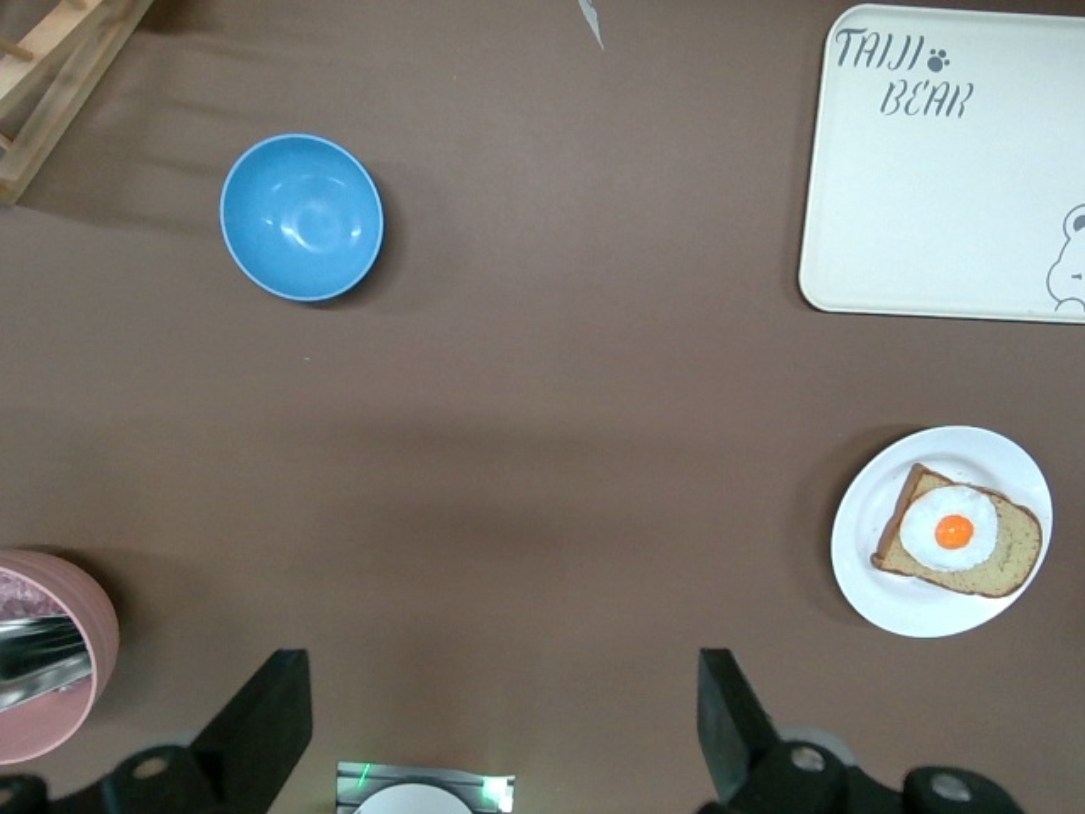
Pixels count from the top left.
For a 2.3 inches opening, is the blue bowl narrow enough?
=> No
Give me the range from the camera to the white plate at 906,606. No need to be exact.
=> About 26 inches
